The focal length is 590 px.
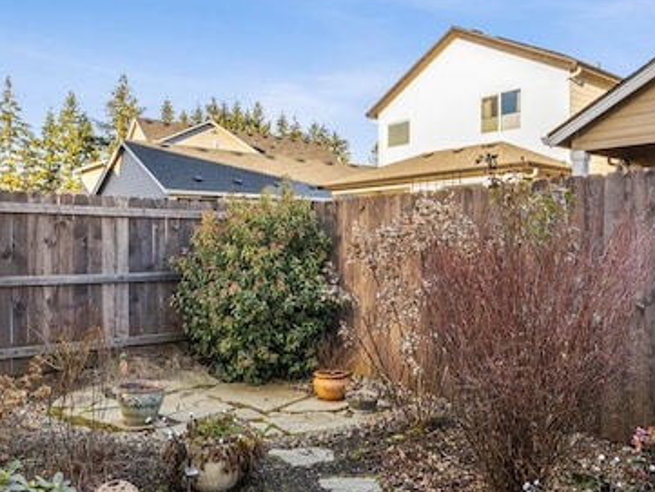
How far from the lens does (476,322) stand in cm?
282

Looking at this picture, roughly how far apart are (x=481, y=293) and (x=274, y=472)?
165 centimetres

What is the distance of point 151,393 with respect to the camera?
4395 millimetres

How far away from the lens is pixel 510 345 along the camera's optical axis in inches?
105

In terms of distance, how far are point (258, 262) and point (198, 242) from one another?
866mm

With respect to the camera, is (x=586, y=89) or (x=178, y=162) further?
(x=178, y=162)

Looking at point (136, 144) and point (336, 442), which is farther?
point (136, 144)

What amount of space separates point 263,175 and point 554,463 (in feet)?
57.6

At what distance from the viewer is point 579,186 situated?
3.90 metres

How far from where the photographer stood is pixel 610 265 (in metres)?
2.83

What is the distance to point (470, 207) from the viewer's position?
4.48 metres

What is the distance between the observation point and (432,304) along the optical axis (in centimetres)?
322

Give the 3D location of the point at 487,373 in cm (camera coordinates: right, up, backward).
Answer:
(75, -59, -271)

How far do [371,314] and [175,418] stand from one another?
1.94 metres

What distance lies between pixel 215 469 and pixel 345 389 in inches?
87.2

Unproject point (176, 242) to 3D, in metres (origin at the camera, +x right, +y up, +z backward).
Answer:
(-1.66, 0.04, -6.54)

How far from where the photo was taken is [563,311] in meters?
2.67

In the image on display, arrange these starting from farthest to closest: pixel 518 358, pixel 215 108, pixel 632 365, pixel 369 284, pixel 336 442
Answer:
pixel 215 108 → pixel 369 284 → pixel 336 442 → pixel 632 365 → pixel 518 358

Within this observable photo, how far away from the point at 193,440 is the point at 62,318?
3.18m

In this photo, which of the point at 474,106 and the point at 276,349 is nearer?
the point at 276,349

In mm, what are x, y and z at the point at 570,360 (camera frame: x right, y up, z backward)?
(1122, -526, -2663)

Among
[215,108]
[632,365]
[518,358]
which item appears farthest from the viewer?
[215,108]

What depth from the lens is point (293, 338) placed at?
561 cm
